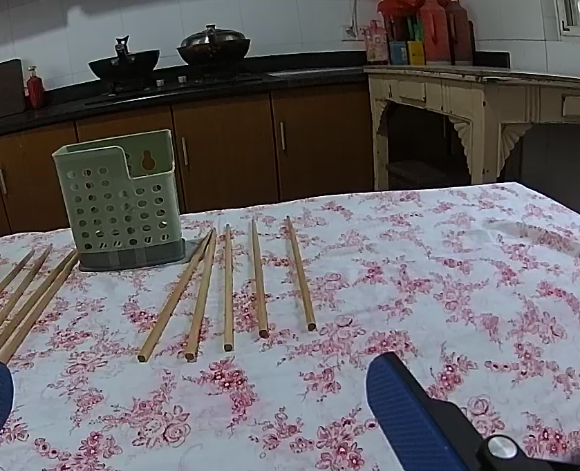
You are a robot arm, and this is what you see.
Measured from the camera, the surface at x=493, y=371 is 0.285 m away.
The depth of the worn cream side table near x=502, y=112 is 0.905 m.
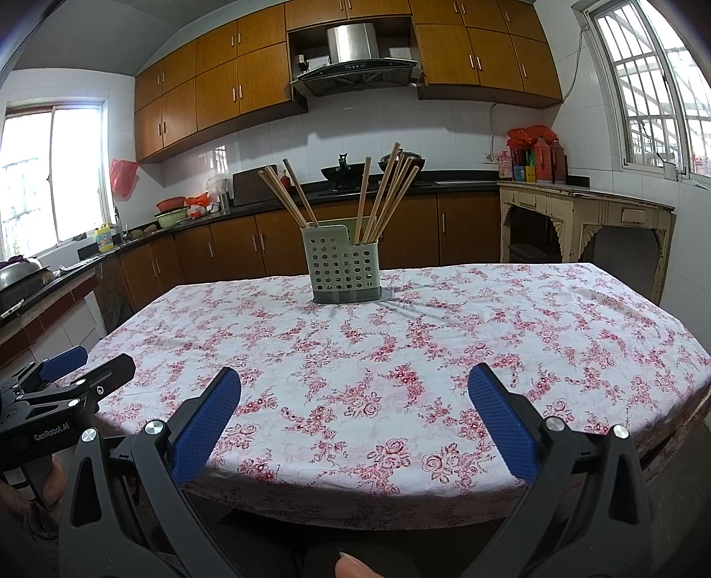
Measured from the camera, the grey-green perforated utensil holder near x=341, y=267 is 0.471 m away.
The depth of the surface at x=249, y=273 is 1.781 m.
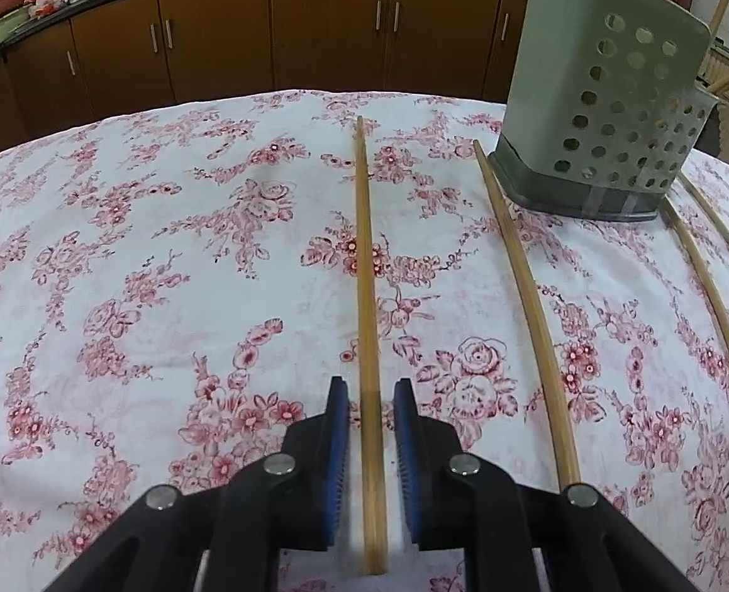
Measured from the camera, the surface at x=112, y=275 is 0.158 m away.
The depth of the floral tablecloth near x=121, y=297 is 0.150 m.
